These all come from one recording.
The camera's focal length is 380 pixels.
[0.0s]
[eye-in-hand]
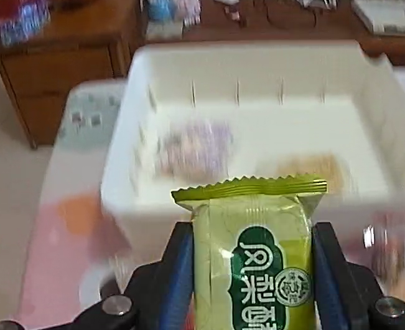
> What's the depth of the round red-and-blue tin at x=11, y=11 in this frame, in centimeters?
99.1cm
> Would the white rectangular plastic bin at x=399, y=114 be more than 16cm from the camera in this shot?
Yep
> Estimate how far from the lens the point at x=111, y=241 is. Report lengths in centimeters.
38.7cm
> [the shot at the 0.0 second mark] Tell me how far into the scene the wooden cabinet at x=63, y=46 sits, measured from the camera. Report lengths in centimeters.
110.0cm
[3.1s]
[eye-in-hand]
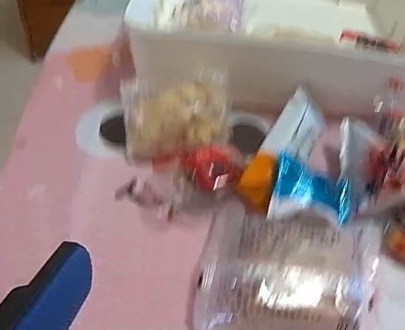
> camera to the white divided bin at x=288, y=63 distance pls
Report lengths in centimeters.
30.6cm
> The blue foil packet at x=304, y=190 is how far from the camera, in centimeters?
26.4cm
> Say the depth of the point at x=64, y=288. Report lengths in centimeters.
9.6cm
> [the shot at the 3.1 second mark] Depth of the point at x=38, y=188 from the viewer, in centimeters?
30.4cm
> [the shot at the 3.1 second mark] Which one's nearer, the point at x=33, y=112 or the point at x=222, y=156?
The point at x=222, y=156
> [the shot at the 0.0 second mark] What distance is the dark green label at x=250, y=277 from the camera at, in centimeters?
10.5cm
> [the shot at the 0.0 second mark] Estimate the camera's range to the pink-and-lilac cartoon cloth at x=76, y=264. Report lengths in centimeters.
37.0cm
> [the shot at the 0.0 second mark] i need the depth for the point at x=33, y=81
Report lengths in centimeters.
120.0cm
